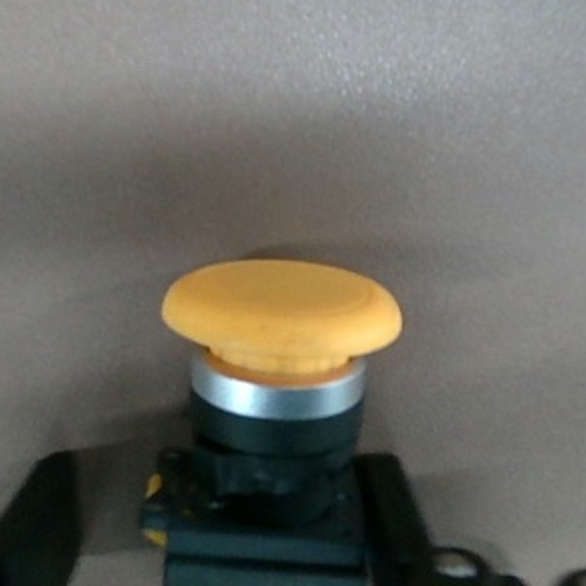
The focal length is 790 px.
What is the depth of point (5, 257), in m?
0.15
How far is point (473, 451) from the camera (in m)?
0.15
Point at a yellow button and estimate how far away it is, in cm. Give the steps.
Location: (267, 314)
Opposite edges: (162, 310), (400, 324)
Size in pixels = √((400 − 162)² + (324 − 310)²) = 238 px
Real size ≈ 4.1 cm
Distance = focal length × real size ÷ size in pixels = 790 × 4.1 ÷ 238 = 13.6 cm
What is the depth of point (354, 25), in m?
0.14
